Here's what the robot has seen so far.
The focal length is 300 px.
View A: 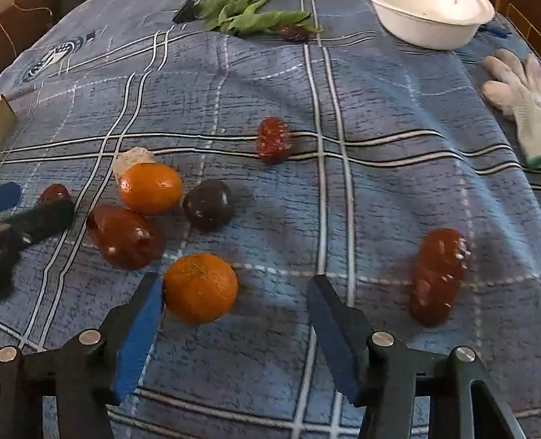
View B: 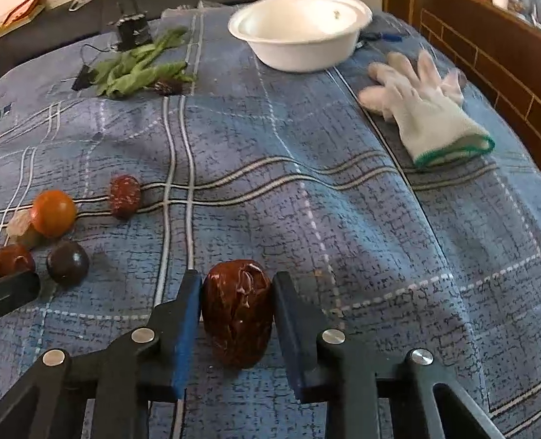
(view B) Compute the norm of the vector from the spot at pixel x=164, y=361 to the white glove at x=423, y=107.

21.9 centimeters

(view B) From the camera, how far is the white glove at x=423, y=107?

18.8 centimeters

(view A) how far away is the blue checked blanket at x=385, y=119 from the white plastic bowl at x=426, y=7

22.7 centimeters

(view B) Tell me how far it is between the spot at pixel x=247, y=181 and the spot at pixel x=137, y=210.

6.8 centimeters

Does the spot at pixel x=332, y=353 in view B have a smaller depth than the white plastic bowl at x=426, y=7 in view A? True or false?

True

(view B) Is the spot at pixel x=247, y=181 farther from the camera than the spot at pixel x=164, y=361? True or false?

True

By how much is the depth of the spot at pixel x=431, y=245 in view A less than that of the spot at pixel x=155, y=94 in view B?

14.5 centimeters

